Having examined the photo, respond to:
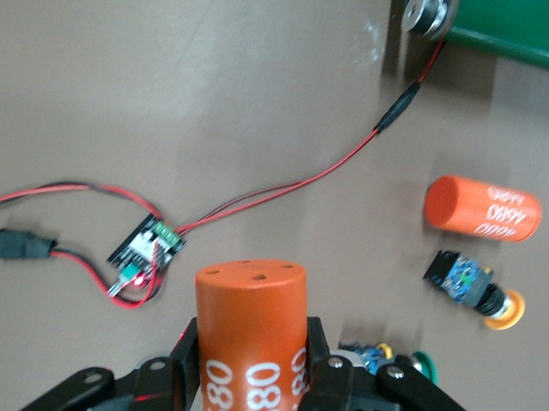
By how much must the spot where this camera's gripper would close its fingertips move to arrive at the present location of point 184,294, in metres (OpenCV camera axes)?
(-0.063, 0.005, 0.099)

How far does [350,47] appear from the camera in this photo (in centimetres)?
29.3

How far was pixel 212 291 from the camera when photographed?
11.9 cm

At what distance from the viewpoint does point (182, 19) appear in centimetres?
26.6

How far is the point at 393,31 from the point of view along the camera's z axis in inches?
11.84

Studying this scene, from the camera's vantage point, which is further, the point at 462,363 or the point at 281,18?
the point at 462,363

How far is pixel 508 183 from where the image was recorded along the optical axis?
324 millimetres

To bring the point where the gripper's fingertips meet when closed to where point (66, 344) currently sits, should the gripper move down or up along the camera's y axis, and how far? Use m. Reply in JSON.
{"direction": "down", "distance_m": 0.039}

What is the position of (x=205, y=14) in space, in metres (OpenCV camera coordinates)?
(-0.059, -0.159, 0.270)

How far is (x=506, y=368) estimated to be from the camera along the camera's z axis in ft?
1.052

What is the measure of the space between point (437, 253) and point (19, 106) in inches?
14.37

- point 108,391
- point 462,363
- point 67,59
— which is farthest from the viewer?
point 462,363

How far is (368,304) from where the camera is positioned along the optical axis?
0.966 ft

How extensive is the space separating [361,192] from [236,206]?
0.111 meters

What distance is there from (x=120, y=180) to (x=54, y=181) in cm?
4.7

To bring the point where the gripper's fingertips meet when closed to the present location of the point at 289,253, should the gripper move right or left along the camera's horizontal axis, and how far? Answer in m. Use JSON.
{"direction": "right", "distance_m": 0.021}

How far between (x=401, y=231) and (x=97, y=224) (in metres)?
0.255

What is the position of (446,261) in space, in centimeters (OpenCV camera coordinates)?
(14.9, 4.6, 29.2)

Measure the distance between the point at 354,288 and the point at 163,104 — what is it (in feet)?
0.731

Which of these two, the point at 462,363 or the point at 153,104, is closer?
the point at 153,104

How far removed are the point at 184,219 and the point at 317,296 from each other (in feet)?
0.425

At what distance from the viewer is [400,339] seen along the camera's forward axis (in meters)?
0.300

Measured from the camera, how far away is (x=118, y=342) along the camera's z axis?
25.4 centimetres

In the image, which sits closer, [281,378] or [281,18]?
[281,378]

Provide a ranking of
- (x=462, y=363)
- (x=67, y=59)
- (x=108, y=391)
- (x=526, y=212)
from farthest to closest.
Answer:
(x=462, y=363), (x=526, y=212), (x=67, y=59), (x=108, y=391)

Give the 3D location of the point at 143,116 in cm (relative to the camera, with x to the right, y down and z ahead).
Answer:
(-10.5, -7.3, 26.0)

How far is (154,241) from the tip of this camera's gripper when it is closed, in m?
0.124
